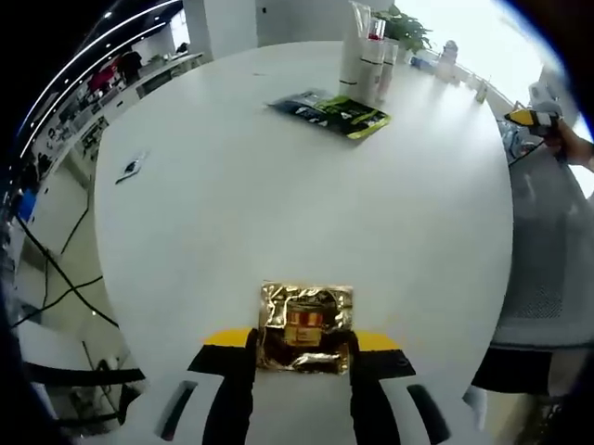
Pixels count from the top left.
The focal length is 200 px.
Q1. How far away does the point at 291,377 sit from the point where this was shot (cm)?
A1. That's 11.2cm.

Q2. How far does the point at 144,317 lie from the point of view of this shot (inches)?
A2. About 4.8in.

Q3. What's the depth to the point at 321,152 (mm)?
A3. I'd estimate 196mm.

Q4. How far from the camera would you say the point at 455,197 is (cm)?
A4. 17.6cm from the camera.

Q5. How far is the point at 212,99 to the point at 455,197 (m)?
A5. Roughly 0.441m.

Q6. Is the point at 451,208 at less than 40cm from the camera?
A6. Yes.

